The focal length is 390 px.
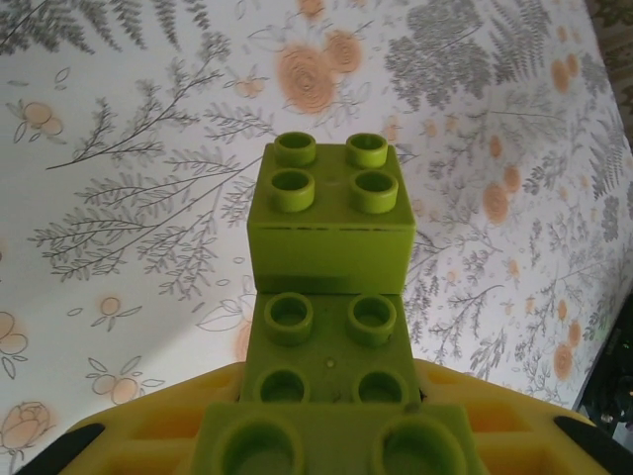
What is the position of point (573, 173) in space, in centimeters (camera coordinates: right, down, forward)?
(30.5, -7.7, 45.9)

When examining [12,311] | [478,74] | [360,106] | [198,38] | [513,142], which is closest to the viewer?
[12,311]

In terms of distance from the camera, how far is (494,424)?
0.230ft

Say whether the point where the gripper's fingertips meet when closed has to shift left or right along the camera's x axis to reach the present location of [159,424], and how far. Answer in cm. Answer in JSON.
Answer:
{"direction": "left", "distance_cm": 3.1}

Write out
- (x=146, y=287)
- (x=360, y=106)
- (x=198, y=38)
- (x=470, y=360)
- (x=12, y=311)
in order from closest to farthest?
(x=12, y=311), (x=146, y=287), (x=198, y=38), (x=360, y=106), (x=470, y=360)

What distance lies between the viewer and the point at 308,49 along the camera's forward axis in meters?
0.258

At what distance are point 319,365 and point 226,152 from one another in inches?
6.99

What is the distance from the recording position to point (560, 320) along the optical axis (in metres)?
0.422

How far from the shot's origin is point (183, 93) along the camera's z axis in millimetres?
211

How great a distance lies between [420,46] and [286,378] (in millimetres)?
329

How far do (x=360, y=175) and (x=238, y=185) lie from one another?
0.159 meters

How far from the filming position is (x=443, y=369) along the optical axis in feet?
0.276

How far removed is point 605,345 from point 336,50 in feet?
1.597

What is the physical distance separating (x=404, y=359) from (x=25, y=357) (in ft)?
0.575

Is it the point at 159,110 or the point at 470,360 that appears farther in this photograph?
the point at 470,360

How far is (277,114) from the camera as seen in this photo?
243 millimetres

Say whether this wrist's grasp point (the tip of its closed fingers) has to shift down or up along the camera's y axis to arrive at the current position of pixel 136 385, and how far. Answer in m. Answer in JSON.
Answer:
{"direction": "down", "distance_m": 0.039}

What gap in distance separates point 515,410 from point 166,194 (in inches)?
7.34

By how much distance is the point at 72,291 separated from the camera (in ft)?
0.583

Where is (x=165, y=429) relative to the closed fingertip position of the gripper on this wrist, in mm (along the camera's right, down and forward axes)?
(-31, 2, -22)

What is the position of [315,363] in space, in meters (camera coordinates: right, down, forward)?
(-0.001, 0.023, 0.070)

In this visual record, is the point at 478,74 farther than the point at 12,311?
Yes

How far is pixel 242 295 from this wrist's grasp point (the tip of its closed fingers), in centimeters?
13.8

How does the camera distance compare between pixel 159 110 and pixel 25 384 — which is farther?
pixel 159 110

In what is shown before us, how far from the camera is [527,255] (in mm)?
393

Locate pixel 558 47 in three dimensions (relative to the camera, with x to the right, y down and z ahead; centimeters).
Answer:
(28.6, -22.9, 45.7)

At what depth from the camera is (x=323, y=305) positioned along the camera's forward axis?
0.261 feet
